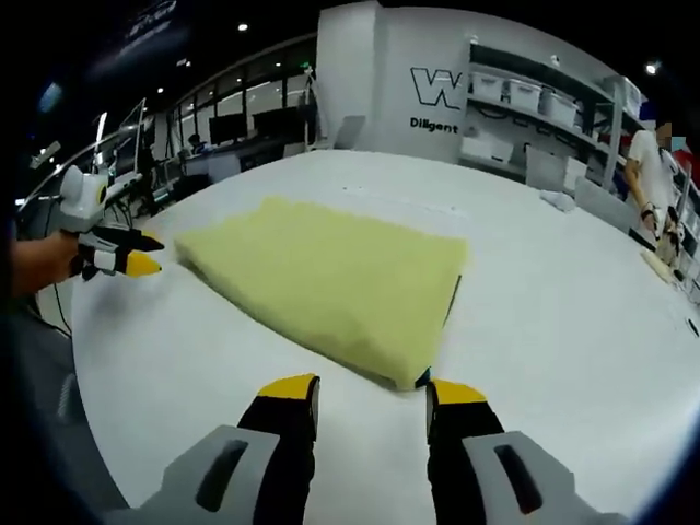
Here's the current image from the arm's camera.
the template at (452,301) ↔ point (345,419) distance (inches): 6
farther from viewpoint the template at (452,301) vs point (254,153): point (254,153)
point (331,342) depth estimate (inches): 6
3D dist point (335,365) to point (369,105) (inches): 99
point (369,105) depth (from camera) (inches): 76
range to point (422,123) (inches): 82
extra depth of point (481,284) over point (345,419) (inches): 4
